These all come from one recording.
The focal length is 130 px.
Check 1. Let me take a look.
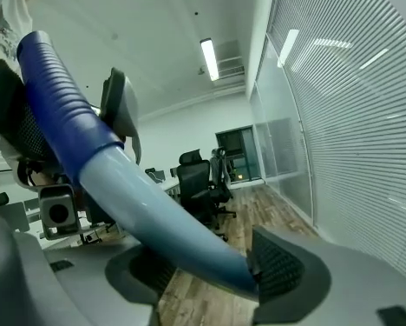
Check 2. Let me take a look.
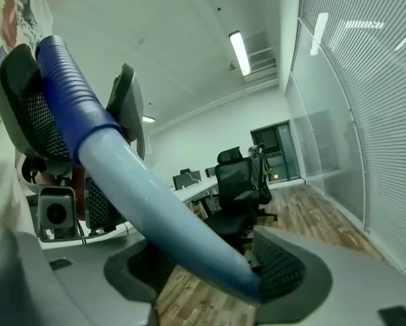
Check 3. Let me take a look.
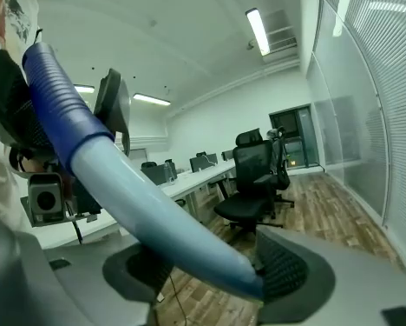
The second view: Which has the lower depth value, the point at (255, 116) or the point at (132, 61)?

the point at (132, 61)

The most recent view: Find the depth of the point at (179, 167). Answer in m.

5.31 m

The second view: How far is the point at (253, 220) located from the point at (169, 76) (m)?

3.62 m

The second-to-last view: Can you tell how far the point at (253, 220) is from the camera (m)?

1.12 m

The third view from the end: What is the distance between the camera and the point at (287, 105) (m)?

1.33 m

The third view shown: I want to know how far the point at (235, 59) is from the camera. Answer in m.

3.00 m

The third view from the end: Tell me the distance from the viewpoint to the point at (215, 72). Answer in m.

2.50 m

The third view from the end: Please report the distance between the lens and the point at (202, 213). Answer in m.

1.37 m

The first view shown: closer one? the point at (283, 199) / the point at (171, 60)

the point at (283, 199)

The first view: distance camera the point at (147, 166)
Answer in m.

4.48 m

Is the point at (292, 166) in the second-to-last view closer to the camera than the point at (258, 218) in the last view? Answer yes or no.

no

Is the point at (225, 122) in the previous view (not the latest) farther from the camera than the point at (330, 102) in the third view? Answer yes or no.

yes

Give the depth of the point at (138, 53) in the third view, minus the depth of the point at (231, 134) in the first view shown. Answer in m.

-1.86 m

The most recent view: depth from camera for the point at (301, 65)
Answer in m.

2.27 m

